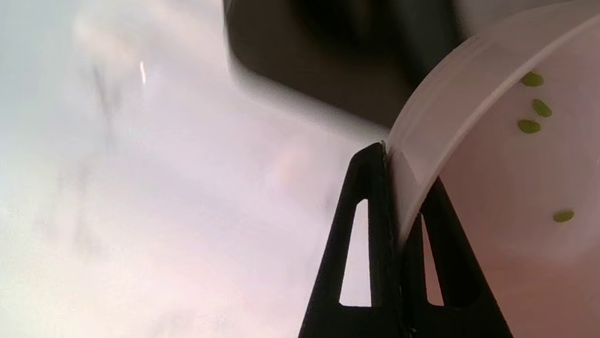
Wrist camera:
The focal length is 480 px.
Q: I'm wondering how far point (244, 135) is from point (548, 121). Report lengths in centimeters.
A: 26.5 centimeters
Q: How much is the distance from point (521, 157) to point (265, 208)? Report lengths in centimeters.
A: 28.9 centimeters
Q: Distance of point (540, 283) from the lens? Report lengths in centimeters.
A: 17.6 centimeters
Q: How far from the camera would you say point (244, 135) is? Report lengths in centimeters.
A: 39.1 centimeters
